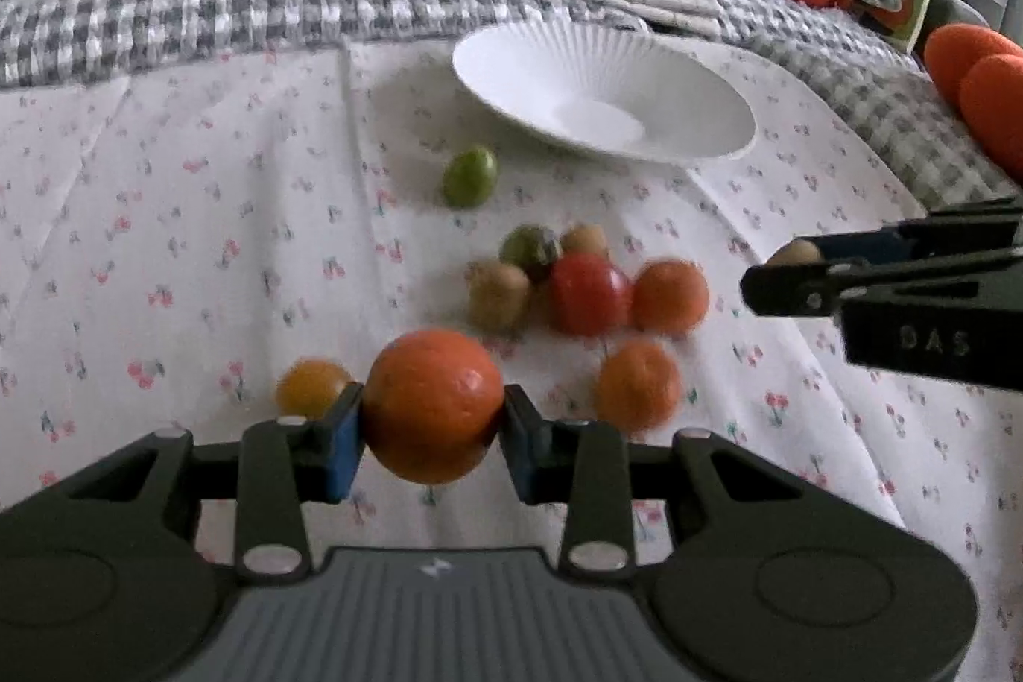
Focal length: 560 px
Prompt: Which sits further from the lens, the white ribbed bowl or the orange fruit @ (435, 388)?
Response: white ribbed bowl

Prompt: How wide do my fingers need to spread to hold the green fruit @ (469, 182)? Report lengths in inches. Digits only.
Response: 1.1

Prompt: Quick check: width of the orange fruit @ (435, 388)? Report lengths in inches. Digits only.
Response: 1.3

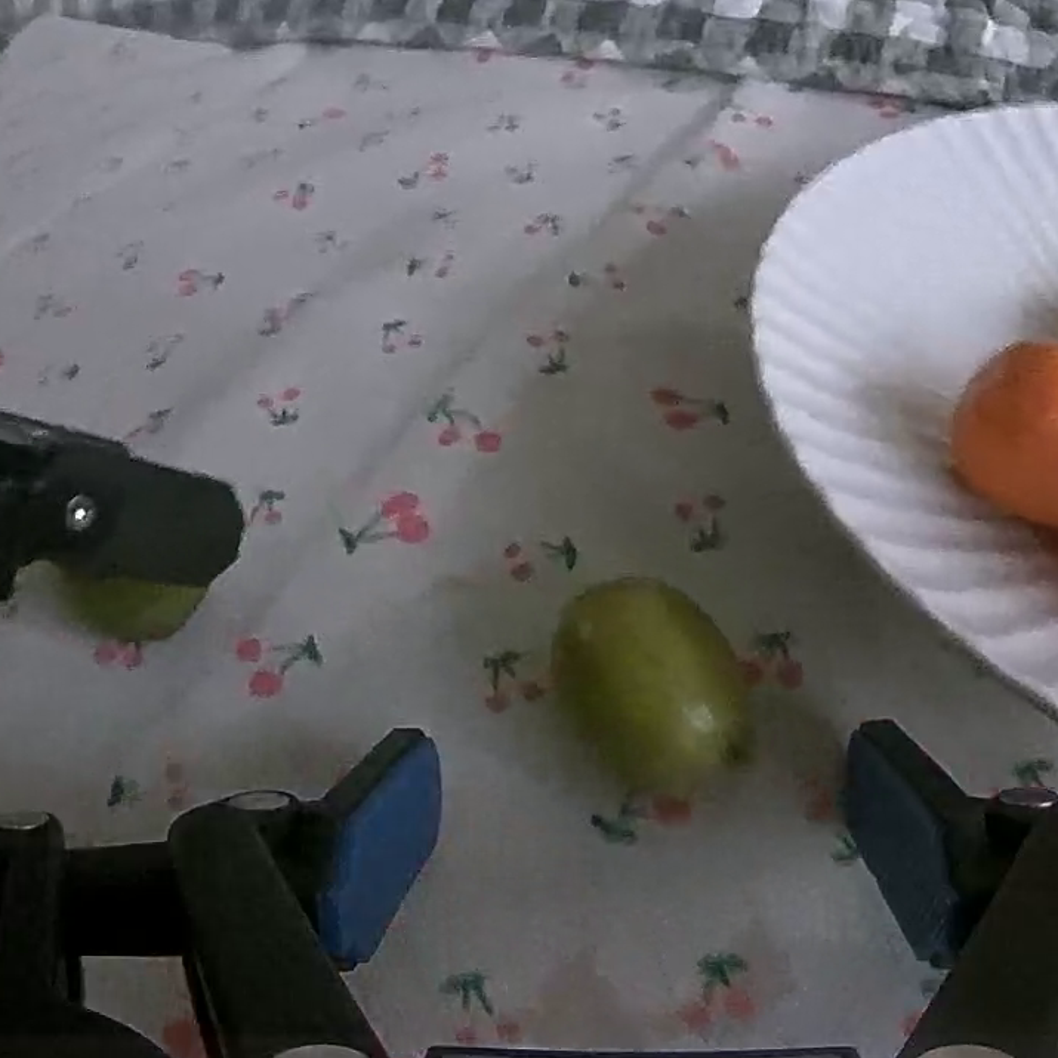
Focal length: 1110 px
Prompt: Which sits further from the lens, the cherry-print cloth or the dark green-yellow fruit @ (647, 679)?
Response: cherry-print cloth

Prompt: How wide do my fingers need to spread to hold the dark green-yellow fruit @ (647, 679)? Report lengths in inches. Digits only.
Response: 1.0

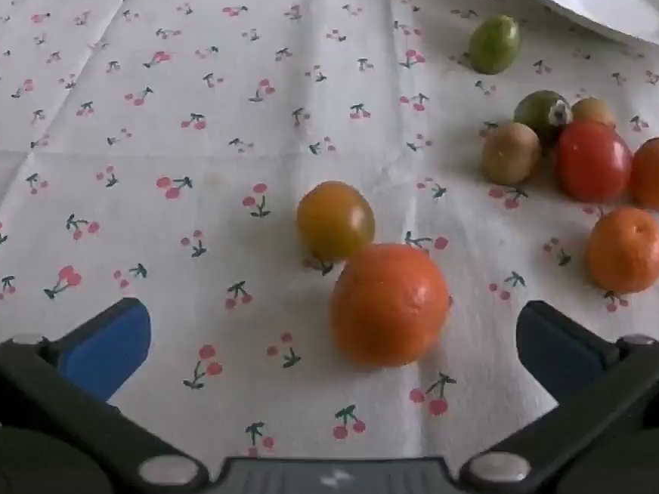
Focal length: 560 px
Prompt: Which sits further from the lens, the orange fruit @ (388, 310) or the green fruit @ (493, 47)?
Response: green fruit

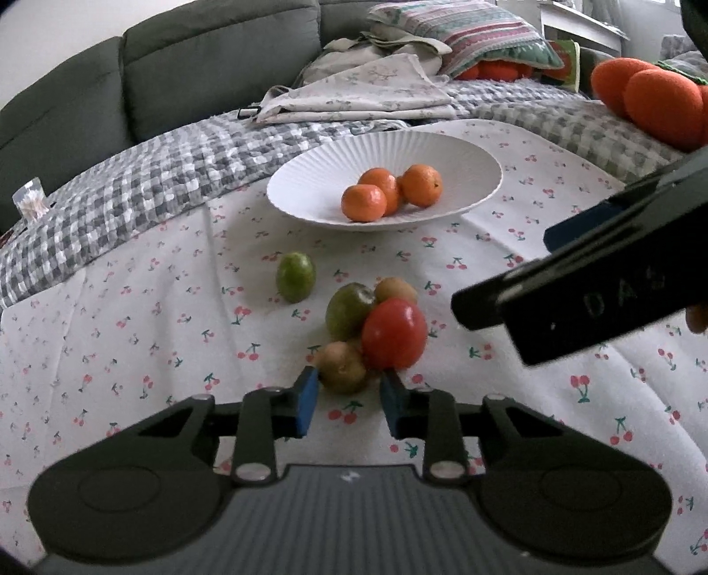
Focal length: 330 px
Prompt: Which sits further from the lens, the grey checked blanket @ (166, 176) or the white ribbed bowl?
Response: grey checked blanket

